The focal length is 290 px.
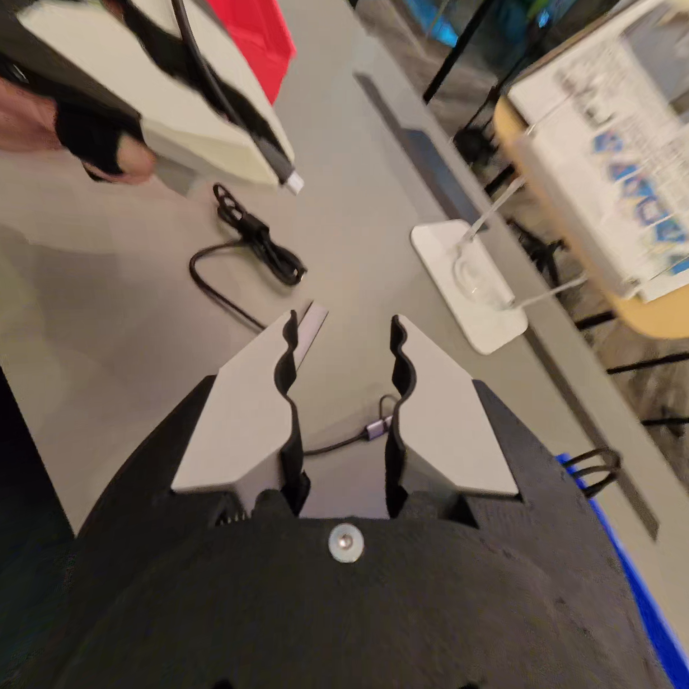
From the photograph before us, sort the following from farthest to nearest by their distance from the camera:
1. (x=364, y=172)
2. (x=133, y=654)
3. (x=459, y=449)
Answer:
(x=364, y=172) > (x=459, y=449) > (x=133, y=654)

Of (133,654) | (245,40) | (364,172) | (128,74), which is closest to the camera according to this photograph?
(133,654)

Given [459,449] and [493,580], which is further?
[459,449]

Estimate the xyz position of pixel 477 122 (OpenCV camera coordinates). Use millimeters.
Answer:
(1241, -2063, 2691)

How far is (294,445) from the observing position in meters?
0.07

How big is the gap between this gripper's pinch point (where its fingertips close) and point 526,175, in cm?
33.1

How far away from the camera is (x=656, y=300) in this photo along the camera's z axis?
0.30 meters

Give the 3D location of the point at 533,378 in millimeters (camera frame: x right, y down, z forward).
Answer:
(301, 54, 459)

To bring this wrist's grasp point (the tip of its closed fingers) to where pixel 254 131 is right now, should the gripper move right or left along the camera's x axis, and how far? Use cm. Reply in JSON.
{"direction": "left", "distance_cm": 4.5}

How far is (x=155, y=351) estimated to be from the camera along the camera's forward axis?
0.777 ft

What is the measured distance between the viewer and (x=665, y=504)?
1.641 ft

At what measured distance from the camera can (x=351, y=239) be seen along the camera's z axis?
38.7cm

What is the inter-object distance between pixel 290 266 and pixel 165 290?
0.12m

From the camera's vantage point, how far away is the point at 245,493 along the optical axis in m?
0.06

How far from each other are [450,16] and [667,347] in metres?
4.09

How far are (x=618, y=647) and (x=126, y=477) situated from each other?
0.09m

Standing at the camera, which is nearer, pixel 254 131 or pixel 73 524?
pixel 254 131

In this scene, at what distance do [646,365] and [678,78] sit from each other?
1.41 metres

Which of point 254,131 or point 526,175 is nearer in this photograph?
point 254,131

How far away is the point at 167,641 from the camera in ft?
0.13

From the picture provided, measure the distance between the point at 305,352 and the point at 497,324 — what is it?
0.33 meters

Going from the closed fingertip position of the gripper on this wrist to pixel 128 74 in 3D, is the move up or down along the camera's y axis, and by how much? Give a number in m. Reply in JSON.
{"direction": "up", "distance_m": 0.088}

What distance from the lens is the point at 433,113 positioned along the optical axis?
2.29m

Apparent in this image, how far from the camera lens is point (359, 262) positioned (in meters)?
0.38

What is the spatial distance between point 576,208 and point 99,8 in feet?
1.27

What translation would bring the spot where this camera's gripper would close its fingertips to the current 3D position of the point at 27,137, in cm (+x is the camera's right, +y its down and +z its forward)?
(-17.0, -9.5, 0.2)

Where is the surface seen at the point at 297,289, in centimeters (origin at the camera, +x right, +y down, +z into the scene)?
(-5.2, -6.2, 32.1)
